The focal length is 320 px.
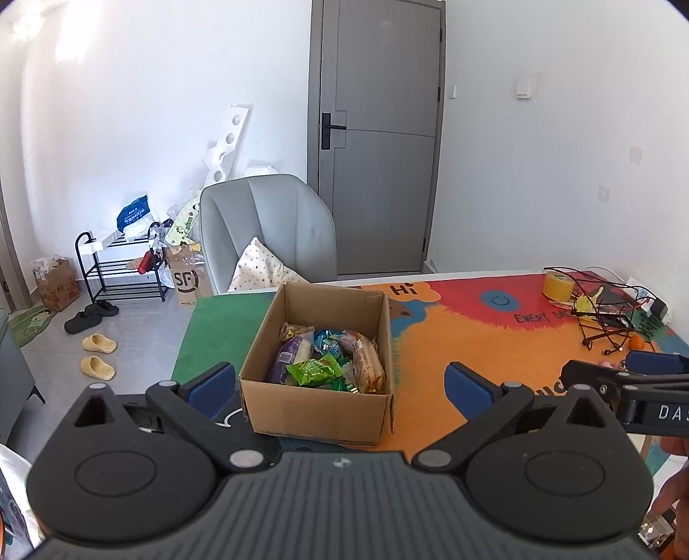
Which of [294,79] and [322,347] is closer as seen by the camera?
[322,347]

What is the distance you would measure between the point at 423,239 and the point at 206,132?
1648 millimetres

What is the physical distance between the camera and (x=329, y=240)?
1.083 m

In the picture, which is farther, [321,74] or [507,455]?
[321,74]

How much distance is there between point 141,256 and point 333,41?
1.846 metres

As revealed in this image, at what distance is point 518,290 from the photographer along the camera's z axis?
68.5cm

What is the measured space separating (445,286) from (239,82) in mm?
1699

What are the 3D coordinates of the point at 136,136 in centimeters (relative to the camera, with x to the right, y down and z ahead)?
(-127.9, -95.8, 154.9)

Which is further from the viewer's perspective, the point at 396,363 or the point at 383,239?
the point at 383,239

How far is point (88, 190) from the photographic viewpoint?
5.322 feet

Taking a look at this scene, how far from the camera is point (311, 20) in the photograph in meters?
1.404

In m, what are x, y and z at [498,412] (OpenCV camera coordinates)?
(0.044, 0.034, 0.077)

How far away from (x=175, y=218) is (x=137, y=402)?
1.820m

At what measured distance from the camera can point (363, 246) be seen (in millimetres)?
2205

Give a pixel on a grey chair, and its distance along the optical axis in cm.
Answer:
(267, 233), 102.5 cm

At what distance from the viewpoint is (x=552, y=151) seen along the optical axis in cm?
98.9

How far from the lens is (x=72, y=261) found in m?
1.815

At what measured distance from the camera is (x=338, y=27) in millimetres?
1458
